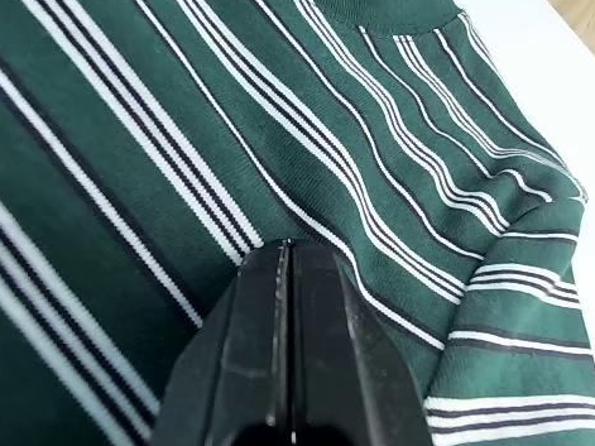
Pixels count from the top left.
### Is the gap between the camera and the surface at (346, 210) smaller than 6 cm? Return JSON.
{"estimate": false}

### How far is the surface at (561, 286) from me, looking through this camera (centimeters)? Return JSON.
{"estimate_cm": 13.0}

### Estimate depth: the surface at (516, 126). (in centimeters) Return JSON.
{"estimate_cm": 18.3}

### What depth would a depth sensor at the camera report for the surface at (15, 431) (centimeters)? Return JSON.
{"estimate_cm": 6.8}

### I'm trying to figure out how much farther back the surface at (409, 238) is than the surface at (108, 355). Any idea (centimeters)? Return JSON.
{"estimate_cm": 5.1}

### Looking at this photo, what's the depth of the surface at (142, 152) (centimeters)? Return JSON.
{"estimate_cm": 8.7}

